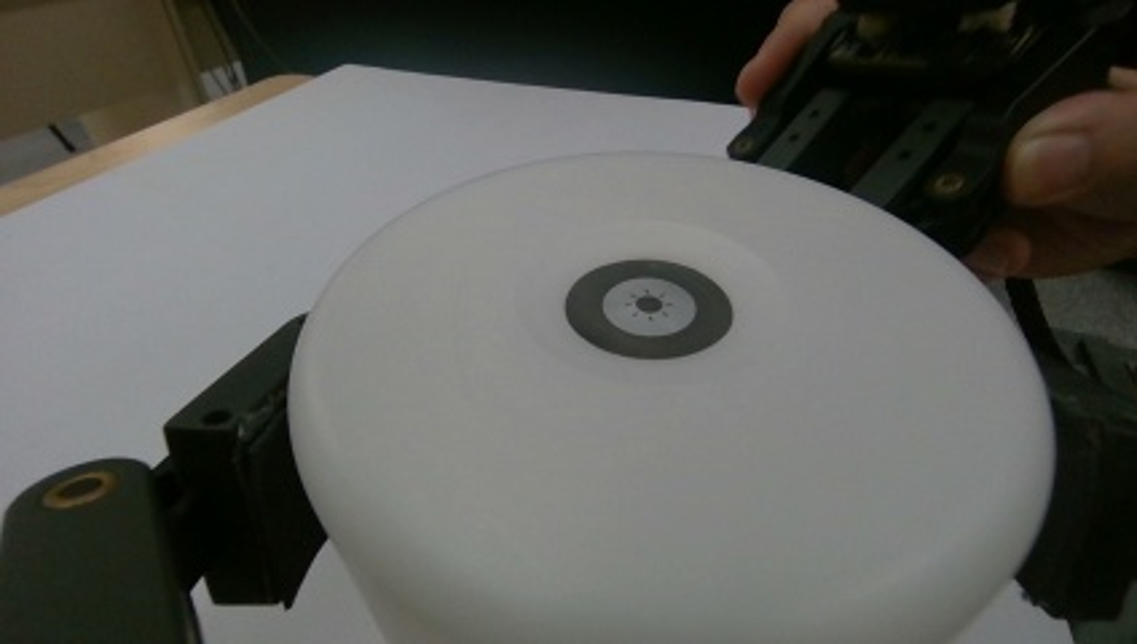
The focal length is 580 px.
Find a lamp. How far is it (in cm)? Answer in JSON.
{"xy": [671, 403], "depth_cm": 6.1}
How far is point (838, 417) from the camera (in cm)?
6.0
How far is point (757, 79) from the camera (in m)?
0.175
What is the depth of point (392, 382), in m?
0.064
